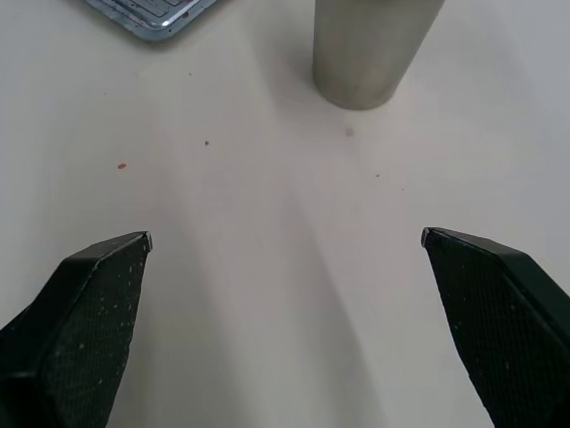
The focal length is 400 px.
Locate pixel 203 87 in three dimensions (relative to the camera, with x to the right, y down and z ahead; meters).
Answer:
(-0.046, -0.072, 0.224)

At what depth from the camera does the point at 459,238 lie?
0.09 metres

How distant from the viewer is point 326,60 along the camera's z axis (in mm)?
202

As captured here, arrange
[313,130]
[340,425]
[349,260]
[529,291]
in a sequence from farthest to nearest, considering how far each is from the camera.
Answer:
[313,130] > [349,260] > [340,425] > [529,291]

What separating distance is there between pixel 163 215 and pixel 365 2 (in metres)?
0.13

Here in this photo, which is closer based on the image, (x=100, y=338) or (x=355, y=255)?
(x=100, y=338)

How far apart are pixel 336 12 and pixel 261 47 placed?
76mm

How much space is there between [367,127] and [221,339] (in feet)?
0.44

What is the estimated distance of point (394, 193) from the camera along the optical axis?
0.654 feet

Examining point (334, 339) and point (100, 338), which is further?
point (334, 339)

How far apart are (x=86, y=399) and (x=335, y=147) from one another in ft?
0.56

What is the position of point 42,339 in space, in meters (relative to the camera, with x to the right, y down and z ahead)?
(-0.035, 0.018, 0.056)

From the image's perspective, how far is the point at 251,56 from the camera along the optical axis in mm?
235

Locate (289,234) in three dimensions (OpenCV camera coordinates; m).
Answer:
(0.002, 0.010, 0.186)

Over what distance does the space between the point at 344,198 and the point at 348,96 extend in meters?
0.06

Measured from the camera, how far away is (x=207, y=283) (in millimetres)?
175

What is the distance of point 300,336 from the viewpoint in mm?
166

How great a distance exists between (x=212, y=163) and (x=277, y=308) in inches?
3.21

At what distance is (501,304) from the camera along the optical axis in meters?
0.07

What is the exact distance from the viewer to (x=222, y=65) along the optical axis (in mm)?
231

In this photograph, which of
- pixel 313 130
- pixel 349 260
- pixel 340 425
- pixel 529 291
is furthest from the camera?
pixel 313 130

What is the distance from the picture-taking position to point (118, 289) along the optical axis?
0.08m

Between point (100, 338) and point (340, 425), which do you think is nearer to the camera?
point (100, 338)
